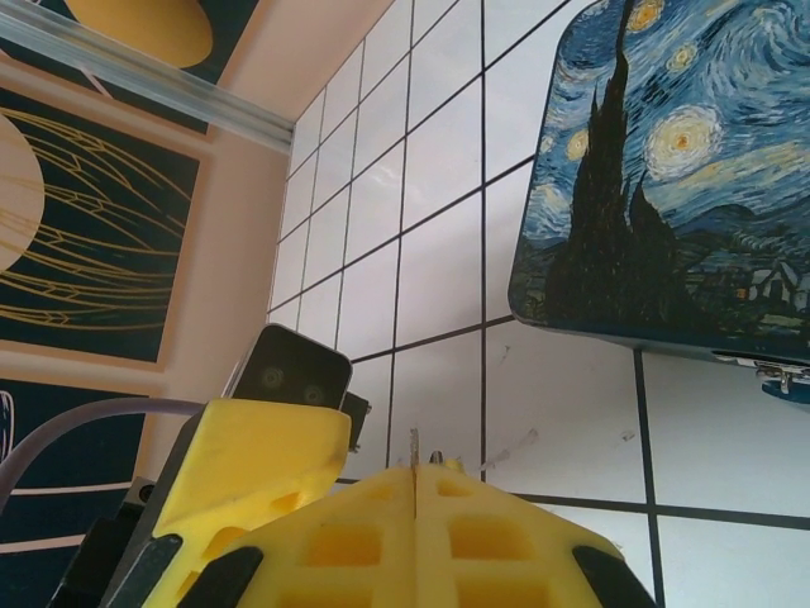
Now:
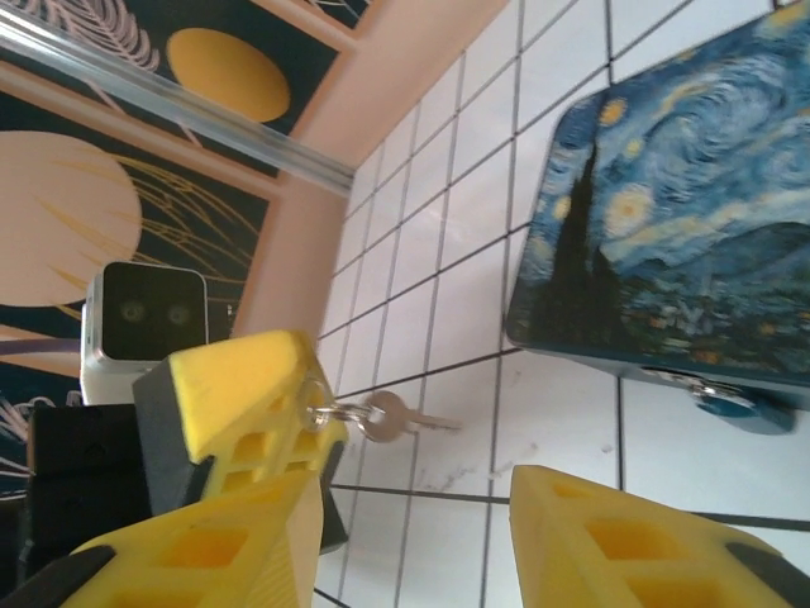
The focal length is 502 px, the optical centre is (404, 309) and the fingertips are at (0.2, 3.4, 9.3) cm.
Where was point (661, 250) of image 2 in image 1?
[739, 192]
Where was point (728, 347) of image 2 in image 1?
out of view
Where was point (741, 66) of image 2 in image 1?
out of view
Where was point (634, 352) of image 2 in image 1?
[710, 333]
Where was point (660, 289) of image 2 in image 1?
[743, 246]
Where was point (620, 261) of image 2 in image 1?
[675, 210]
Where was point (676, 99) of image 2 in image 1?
out of view
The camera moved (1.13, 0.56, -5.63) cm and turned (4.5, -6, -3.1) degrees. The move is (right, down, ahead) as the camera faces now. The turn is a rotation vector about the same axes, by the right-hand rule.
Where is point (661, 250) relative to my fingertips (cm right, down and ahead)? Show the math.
Match in image 1: (739, 192)
Lens distortion: small
With the camera's turn undone = (739, 192) rotated by (-4.5, 6, 3.1) degrees = (821, 246)
Parallax in x = 821 − 661 = 160 px
Pixels from centre = 821 − 404 = 417 px
Depth = (focal length × move right − pixels from centre × move ahead) ÷ parallax = (502 × 1.13 − 417 × (-5.63)) ÷ 160 = (567.26 − (-2347.71)) ÷ 160 = 2914.97 ÷ 160 = 18.2 cm
Right of the camera = (x − centre x) × depth ÷ focal length = (661 − 404) × 18.2 ÷ 502 = 9.3 cm
Down from the camera = (y − centre y) × depth ÷ focal length = (250 − 309) × 18.2 ÷ 502 = -2.1 cm
From the fingertips = (right, down, depth) − fingertips = (9.3, -2.1, 18.2) − (0.2, 3.4, 9.3) = (9.1, -5.5, 8.9) cm
Between the fingers? no
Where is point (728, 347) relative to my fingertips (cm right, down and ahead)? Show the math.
Match in image 1: out of view, so can't triangulate
Depth by eye ≈ 15.0 cm
Right of the camera = (x − centre x) × depth ÷ focal length = (728 − 404) × 15.0 ÷ 502 = 9.7 cm
Down from the camera = (y − centre y) × depth ÷ focal length = (347 − 309) × 15.0 ÷ 502 = 1.1 cm
From the fingertips = (right, down, depth) − fingertips = (9.7, 1.1, 15.0) − (0.2, 3.4, 9.3) = (9.5, -2.3, 5.7) cm
Between the fingers? no
